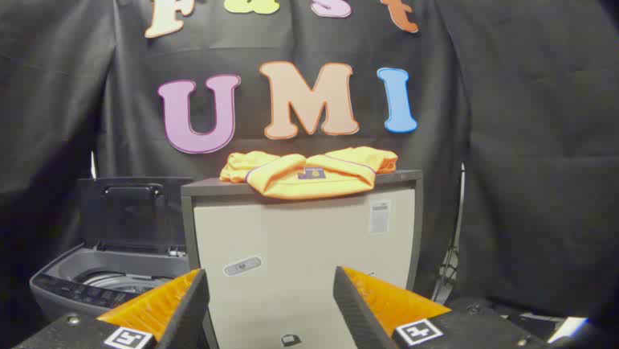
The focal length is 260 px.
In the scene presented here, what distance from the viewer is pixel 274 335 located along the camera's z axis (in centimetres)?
40.2

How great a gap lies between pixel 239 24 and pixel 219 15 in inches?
3.97

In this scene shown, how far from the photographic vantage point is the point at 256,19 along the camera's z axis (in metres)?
0.840

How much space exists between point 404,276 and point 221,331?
36.3 cm

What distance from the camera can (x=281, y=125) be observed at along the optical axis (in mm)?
868

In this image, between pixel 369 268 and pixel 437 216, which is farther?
pixel 437 216

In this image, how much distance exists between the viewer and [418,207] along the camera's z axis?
444 mm

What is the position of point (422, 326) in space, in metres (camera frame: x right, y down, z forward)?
(0.043, 0.063, 0.073)

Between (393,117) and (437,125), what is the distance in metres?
0.233

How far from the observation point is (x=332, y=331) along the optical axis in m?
0.432

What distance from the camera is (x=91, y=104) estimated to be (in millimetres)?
623

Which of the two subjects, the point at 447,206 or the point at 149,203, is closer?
the point at 149,203

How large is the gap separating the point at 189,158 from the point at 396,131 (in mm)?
787

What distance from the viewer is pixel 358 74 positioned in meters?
0.932

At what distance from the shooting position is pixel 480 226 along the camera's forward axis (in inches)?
42.20

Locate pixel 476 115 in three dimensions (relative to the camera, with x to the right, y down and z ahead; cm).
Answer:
(81.1, -30.6, 104.6)

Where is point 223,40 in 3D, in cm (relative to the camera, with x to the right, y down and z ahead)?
(-30.2, -56.9, 81.7)

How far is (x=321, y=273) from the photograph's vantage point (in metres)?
0.406

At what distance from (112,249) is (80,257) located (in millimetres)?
106

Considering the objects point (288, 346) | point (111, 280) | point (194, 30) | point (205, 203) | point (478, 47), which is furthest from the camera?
point (478, 47)

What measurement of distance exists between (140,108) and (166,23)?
413mm

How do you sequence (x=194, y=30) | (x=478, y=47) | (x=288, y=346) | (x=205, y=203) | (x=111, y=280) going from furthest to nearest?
(x=478, y=47), (x=194, y=30), (x=111, y=280), (x=288, y=346), (x=205, y=203)

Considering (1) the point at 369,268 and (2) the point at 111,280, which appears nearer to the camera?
(1) the point at 369,268
